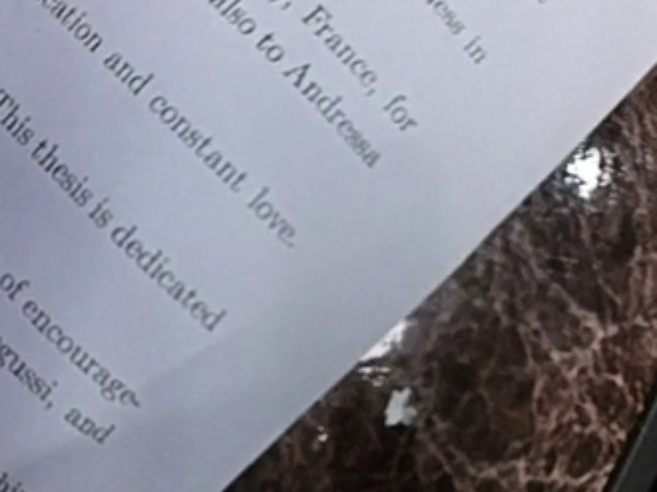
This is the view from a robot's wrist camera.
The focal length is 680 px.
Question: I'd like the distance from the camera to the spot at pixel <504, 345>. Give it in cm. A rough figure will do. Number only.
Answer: 10

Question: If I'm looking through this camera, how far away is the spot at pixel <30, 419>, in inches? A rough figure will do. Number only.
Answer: 3

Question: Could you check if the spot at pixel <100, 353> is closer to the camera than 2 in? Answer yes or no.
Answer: No.

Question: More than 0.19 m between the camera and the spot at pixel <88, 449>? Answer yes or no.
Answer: No.

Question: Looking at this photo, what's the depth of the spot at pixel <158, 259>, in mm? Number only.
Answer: 85

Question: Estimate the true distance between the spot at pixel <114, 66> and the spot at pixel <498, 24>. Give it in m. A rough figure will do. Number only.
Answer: 0.05

